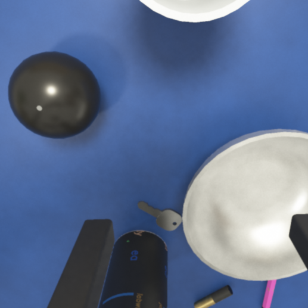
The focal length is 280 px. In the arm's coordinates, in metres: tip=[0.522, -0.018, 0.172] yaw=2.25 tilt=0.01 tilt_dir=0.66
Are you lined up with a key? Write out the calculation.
Key: pixel (163, 215)
Spot straight below the gripper: (184, 115)
Gap right in the picture: about -0.021 m
Gap up in the picture: about -0.094 m
Picture right, in the arm's axes = (cos(yaw), sin(yaw)) = (cos(2.25), sin(2.25)) = (-0.628, 0.778)
Picture up, in the arm's axes = (-sin(yaw), cos(yaw)) = (-0.778, -0.628)
Move = gap right * picture right + gap up * picture up = -0.021 * (-0.628, 0.778) + (-0.094) * (-0.778, -0.628) = (0.086, 0.043) m
Goal = tip + move = (0.522, -0.018) + (0.086, 0.043) = (0.608, 0.025) m
Length of the move = sqrt(0.086^2 + 0.043^2) = 0.096 m
Lined up (within 0.02 m)? 0.096 >= 0.02, so no
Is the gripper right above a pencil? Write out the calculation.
Pencil: pixel (268, 294)
Spot straight below the gripper: (184, 115)
Gap right in the picture: about 0.088 m
Gap up in the picture: about -0.196 m
Picture right, in the arm's axes = (cos(yaw), sin(yaw)) = (cos(2.25), sin(2.25)) = (-0.628, 0.778)
Picture up, in the arm's axes = (-sin(yaw), cos(yaw)) = (-0.778, -0.628)
Move = gap right * picture right + gap up * picture up = 0.088 * (-0.628, 0.778) + (-0.196) * (-0.778, -0.628) = (0.097, 0.192) m
Goal = tip + move = (0.522, -0.018) + (0.097, 0.192) = (0.619, 0.174) m
Length of the move = sqrt(0.097^2 + 0.192^2) = 0.215 m
Lined up (within 0.02 m)? 0.215 >= 0.02, so no
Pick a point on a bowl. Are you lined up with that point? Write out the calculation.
Bowl: pixel (266, 201)
Spot straight below the gripper: (184, 115)
Gap right in the picture: about 0.073 m
Gap up in the picture: about -0.081 m
Picture right, in the arm's axes = (cos(yaw), sin(yaw)) = (cos(2.25), sin(2.25)) = (-0.628, 0.778)
Picture up, in the arm's axes = (-sin(yaw), cos(yaw)) = (-0.778, -0.628)
Move = gap right * picture right + gap up * picture up = 0.073 * (-0.628, 0.778) + (-0.081) * (-0.778, -0.628) = (0.017, 0.108) m
Goal = tip + move = (0.522, -0.018) + (0.017, 0.108) = (0.539, 0.090) m
Length of the move = sqrt(0.017^2 + 0.108^2) = 0.109 m
Lined up (within 0.02 m)? 0.109 >= 0.02, so no
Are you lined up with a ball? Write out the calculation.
Ball: pixel (54, 95)
Spot straight below the gripper: (184, 115)
Gap right in the picture: about -0.077 m
Gap up in the picture: about 0.032 m
Picture right, in the arm's axes = (cos(yaw), sin(yaw)) = (cos(2.25), sin(2.25)) = (-0.628, 0.778)
Picture up, in the arm's axes = (-sin(yaw), cos(yaw)) = (-0.778, -0.628)
Move = gap right * picture right + gap up * picture up = -0.077 * (-0.628, 0.778) + 0.032 * (-0.778, -0.628) = (0.023, -0.080) m
Goal = tip + move = (0.522, -0.018) + (0.023, -0.080) = (0.545, -0.098) m
Length of the move = sqrt(0.023^2 + (-0.080)^2) = 0.083 m
Lined up (within 0.02 m)? 0.083 >= 0.02, so no
